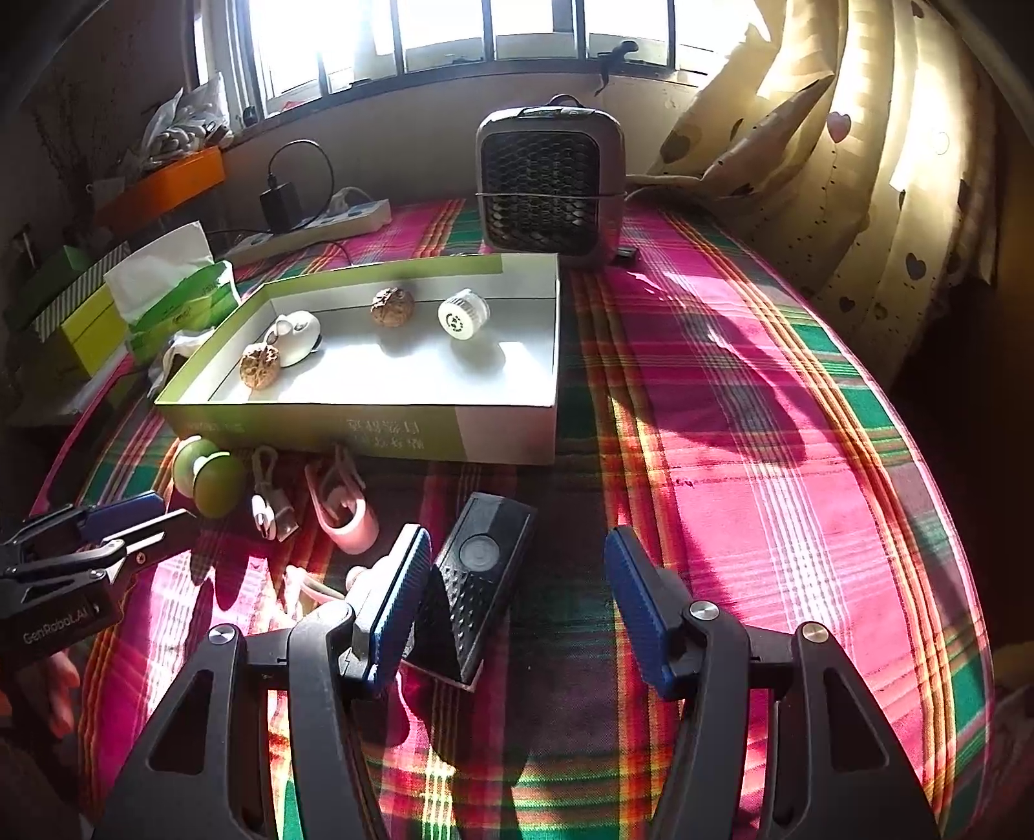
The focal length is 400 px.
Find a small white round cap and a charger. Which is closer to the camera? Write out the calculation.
Small white round cap: at (463, 315), depth: about 21.8 cm
Charger: at (281, 208), depth: about 40.3 cm
Compare the depths: 21.8 < 40.3
Closer to the camera: small white round cap
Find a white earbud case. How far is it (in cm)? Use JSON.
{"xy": [295, 336], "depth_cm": 23.0}
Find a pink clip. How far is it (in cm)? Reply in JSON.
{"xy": [346, 511], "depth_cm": 14.6}
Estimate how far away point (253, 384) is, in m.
0.208
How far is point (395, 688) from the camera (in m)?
0.110
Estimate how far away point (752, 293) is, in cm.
27.4
